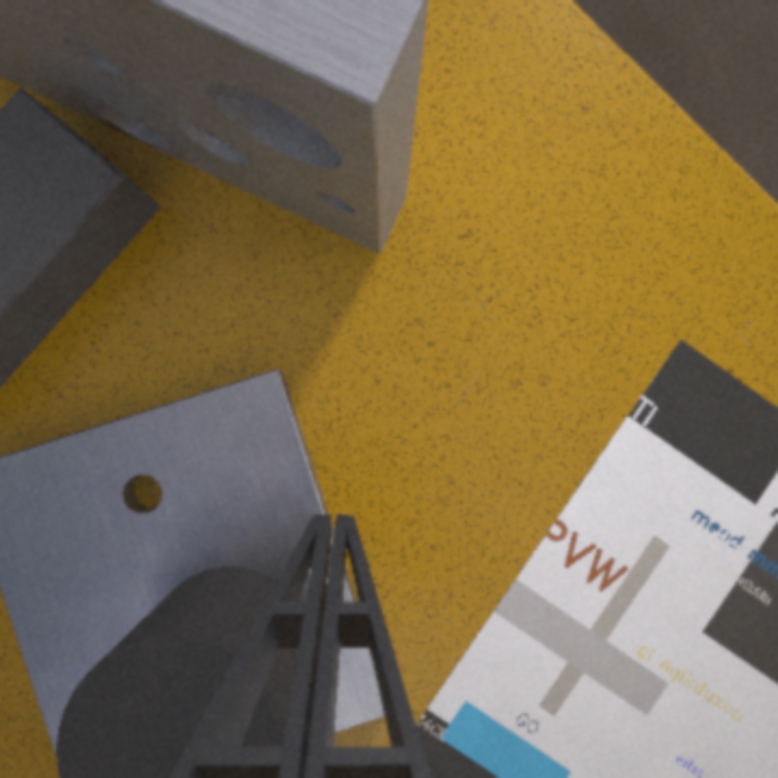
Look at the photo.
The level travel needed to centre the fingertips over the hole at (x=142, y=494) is 6.6 centimeters.
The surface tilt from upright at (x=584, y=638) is 90°.
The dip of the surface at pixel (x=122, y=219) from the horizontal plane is 90°.
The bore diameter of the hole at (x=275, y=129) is 3.0 centimeters.
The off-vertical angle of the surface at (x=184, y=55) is 0°.
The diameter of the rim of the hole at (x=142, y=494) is 1.2 centimeters.
